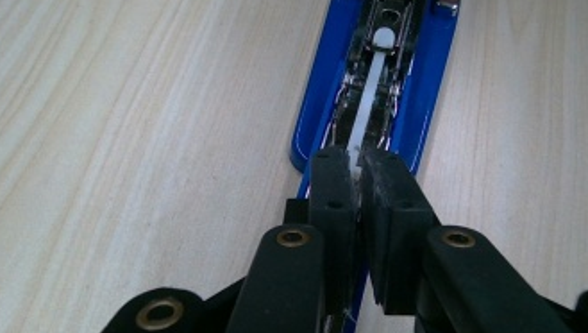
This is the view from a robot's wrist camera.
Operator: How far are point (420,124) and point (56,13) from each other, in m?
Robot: My estimate is 0.17 m.
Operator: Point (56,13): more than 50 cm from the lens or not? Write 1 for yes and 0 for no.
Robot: 0
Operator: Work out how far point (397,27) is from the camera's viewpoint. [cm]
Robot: Estimated at 14 cm.
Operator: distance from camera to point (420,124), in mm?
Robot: I'd say 146 mm.
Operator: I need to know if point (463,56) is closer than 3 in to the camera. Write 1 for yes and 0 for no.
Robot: 0
